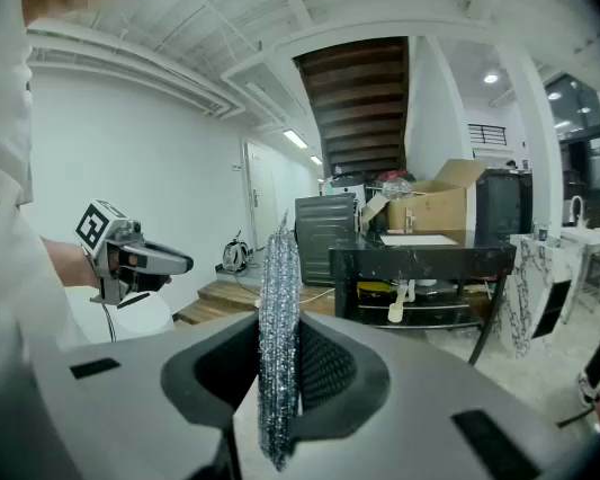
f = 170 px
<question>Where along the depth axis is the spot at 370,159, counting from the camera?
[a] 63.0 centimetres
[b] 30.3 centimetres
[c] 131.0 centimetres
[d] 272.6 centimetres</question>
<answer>[d]</answer>
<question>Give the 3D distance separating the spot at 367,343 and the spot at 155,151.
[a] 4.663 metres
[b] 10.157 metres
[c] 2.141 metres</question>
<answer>[c]</answer>
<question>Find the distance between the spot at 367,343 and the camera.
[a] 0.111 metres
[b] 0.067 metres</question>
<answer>[b]</answer>
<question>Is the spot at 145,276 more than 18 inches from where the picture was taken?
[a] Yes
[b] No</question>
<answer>[b]</answer>
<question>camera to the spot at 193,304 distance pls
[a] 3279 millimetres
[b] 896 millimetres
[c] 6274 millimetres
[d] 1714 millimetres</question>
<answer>[d]</answer>
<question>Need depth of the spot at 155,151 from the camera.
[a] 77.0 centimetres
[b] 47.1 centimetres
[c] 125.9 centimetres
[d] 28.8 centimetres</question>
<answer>[c]</answer>
